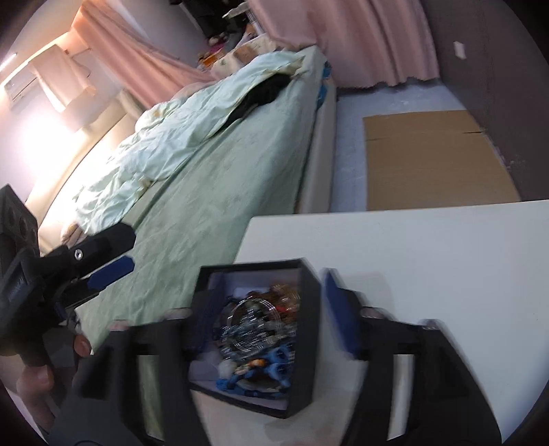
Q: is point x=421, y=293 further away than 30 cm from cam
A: no
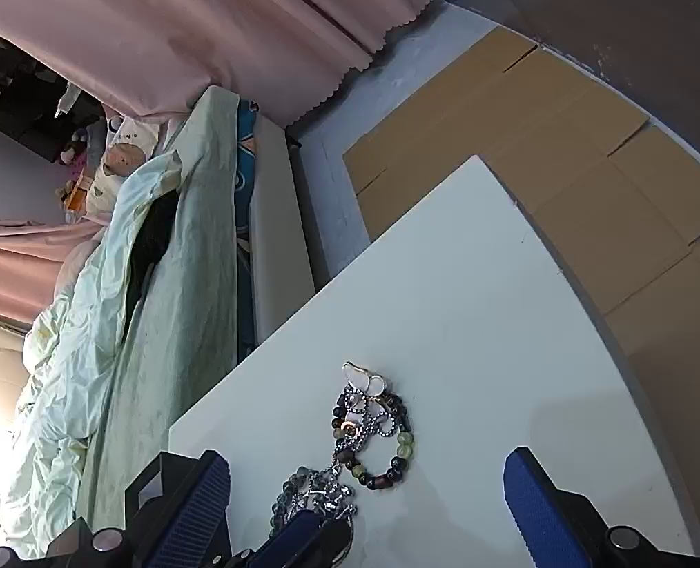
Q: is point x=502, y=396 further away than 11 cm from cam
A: yes
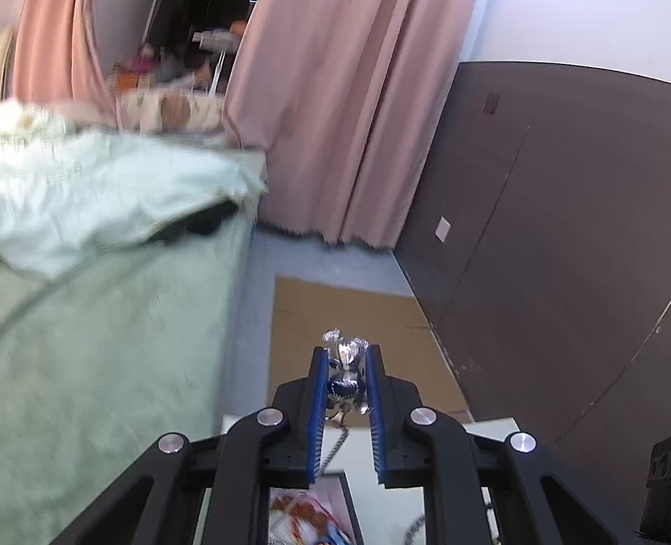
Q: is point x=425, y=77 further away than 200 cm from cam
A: no
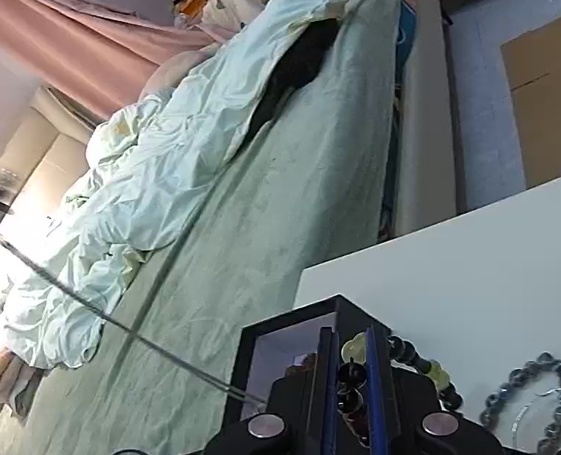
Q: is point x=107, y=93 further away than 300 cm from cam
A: no
